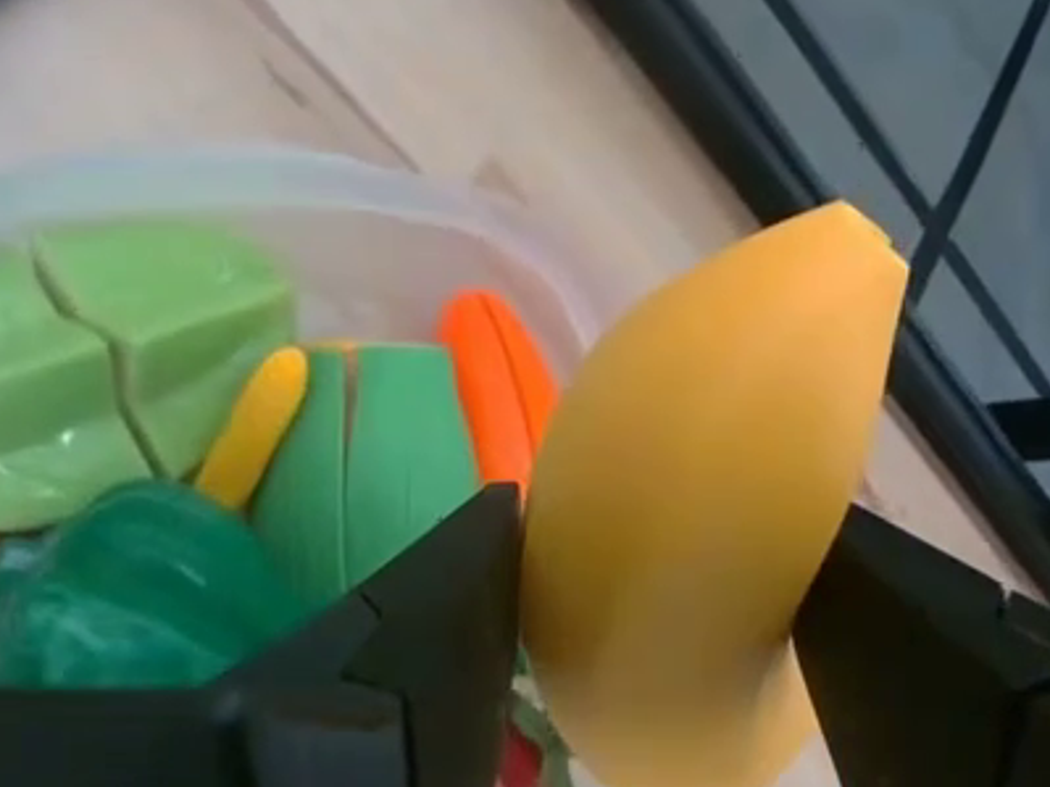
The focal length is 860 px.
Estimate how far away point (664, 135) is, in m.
0.297
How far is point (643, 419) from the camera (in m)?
0.082
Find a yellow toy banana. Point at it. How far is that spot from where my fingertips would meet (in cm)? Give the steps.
Where the fingertips would meet: at (655, 515), depth ≈ 10.9 cm
Yellow toy banana: at (717, 414), depth ≈ 7.9 cm
Ahead = object depth - fingertip depth = 7.9 - 10.9 = -3.0 cm
Right of the fingertips ≈ 0.3 cm
Down from the fingertips ≈ -1.4 cm
Distance = √(ahead² + right² + down²) = √((-3.0)² + 0.3² + (-1.4)²) = 3.3 cm
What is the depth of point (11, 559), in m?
0.132
